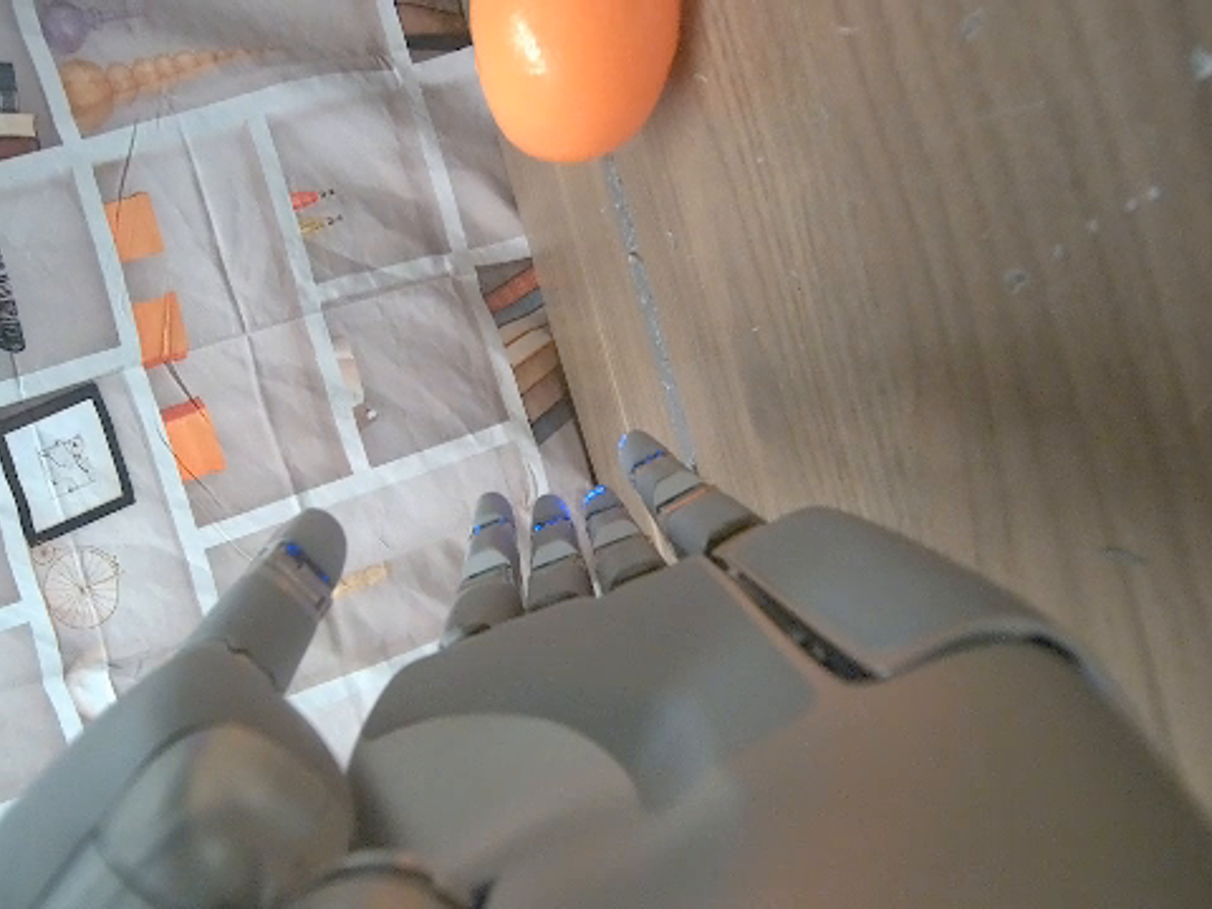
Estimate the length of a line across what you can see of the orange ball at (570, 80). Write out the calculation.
Physical size: about 6.2 cm
Edges: (481, 80), (665, 80)
Size in the image = 665 - 481 = 184 px
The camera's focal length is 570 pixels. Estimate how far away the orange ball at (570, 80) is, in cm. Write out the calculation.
Depth = focal length * physical size / size in the image = 570 * 6.2 / 184 = 19.2 cm
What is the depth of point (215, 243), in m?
0.517
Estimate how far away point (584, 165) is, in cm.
32.9
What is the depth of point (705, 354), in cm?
24.8
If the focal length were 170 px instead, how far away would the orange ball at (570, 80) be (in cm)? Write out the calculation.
Depth = focal length * physical size / size in the image = 170 * 6.2 / 184 = 5.7 cm
